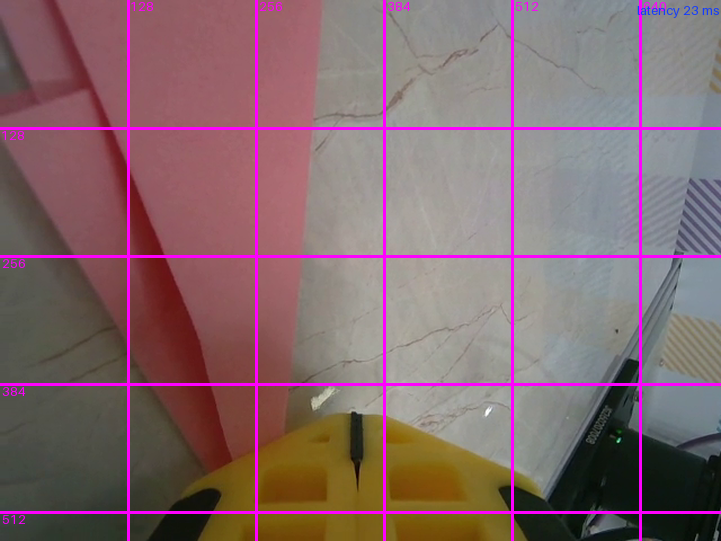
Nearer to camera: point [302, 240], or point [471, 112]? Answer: Point [302, 240]
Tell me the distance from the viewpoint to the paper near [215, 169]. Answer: 6.5 centimetres
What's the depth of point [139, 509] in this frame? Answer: 6.8 centimetres
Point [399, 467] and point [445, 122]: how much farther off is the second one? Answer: 3.6 centimetres
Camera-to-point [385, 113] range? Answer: 8.9 centimetres
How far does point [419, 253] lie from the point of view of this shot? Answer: 10.9 centimetres
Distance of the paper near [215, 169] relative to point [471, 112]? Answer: 7.4 centimetres
